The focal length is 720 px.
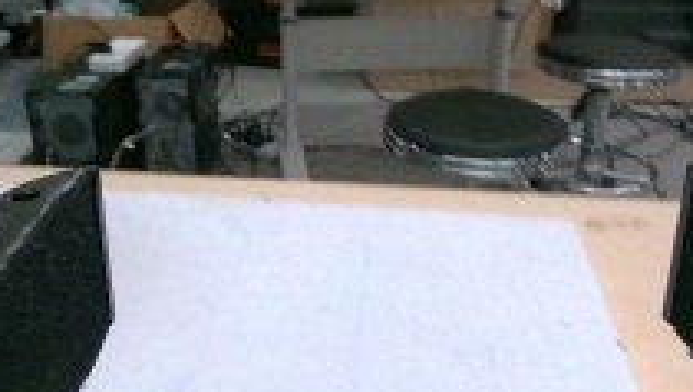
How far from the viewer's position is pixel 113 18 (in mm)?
2644

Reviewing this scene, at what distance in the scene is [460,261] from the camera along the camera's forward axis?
410 mm

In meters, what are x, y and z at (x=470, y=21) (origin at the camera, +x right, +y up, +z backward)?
(0.351, 0.500, -2.051)

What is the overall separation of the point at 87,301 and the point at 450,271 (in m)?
0.32

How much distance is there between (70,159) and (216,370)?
146.2cm

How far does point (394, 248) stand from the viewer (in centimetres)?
42.4

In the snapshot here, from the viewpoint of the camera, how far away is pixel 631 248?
466mm

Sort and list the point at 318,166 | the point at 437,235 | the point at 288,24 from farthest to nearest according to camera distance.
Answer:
the point at 318,166 → the point at 288,24 → the point at 437,235

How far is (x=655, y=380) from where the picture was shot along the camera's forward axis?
353 millimetres

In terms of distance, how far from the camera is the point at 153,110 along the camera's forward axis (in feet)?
5.93

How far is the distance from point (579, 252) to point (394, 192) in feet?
0.48

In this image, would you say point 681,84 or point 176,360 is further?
point 681,84

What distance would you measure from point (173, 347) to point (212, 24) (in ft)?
8.59

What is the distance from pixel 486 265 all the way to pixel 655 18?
2.57m

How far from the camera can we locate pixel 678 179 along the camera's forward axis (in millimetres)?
2142

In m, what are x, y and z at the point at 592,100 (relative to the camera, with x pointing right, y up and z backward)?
(0.571, 0.225, -1.694)

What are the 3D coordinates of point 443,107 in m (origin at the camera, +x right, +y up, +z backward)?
(0.178, 0.165, -1.329)

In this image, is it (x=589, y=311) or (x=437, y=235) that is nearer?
(x=589, y=311)

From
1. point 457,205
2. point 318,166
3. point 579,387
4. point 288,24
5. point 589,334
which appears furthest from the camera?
point 318,166

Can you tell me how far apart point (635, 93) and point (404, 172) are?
113.9 centimetres

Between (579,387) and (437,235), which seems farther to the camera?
(437,235)

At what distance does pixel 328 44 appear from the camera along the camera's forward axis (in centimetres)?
199.5

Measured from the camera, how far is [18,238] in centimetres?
7.7
